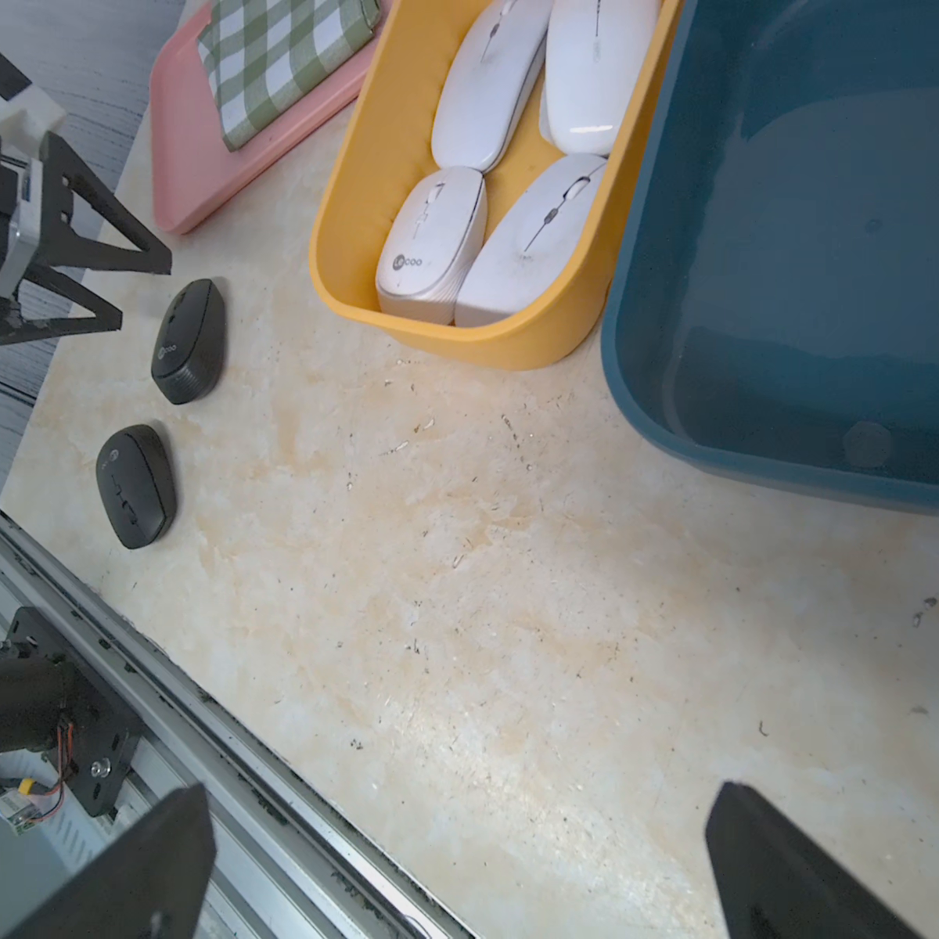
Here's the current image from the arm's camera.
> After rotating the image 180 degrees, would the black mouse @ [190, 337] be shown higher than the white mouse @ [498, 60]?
yes
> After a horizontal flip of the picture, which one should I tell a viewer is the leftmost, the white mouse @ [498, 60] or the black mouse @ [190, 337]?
the white mouse
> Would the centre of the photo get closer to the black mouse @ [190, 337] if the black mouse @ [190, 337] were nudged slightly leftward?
no
